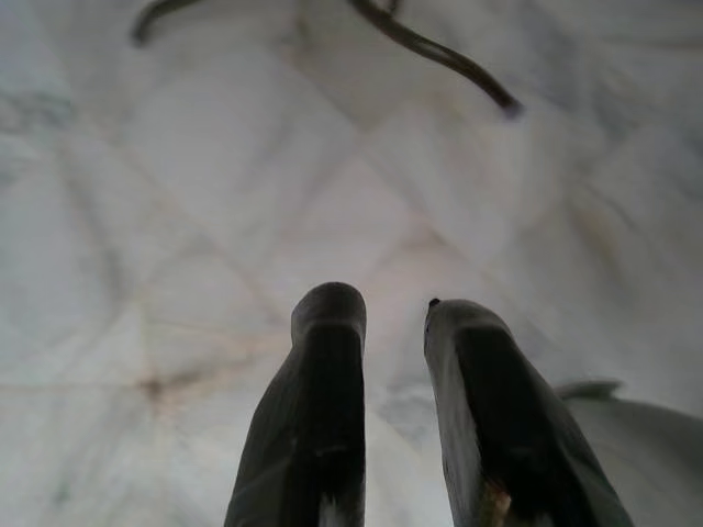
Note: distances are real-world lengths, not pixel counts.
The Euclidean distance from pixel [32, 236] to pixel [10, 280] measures 8.6 centimetres.
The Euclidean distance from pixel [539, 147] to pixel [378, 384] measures 46.1 centimetres.
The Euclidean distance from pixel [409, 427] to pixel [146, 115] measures 67.8 centimetres.
